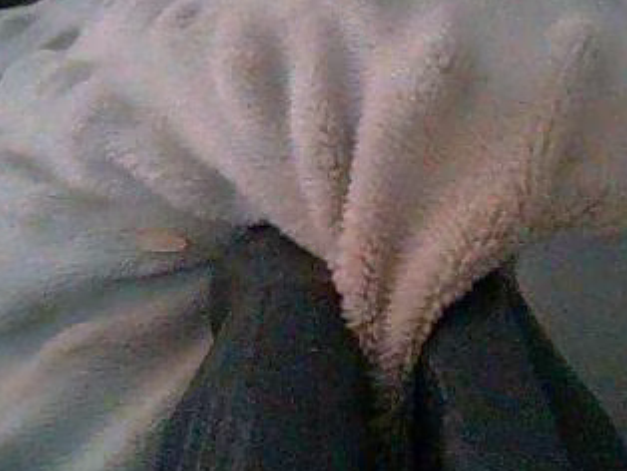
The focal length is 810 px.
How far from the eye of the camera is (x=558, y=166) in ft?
0.267

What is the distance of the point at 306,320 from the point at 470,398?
0.60 inches

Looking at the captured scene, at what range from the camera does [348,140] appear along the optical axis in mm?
83

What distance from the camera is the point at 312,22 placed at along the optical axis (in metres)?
0.092

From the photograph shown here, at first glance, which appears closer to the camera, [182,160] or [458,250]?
[458,250]

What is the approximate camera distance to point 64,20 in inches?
6.80

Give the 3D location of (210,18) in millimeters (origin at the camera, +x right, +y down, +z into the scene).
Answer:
(-14, -29, 104)

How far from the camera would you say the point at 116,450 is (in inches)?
3.73

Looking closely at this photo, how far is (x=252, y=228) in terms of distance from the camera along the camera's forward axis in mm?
95

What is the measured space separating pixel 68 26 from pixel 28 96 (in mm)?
49

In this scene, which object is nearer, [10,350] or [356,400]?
[356,400]

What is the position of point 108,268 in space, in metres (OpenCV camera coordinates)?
(-0.026, 0.004, 0.103)

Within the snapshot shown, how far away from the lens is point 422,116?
7.9 cm

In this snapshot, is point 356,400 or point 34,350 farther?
point 34,350

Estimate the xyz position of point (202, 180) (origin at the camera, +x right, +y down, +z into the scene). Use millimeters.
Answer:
(-13, -7, 97)

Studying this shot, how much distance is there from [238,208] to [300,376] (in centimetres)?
3.4

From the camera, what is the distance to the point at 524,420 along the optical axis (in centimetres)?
6.4

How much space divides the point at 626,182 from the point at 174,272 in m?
0.055

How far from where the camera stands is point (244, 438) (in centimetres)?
6.3

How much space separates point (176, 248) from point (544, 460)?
0.054m
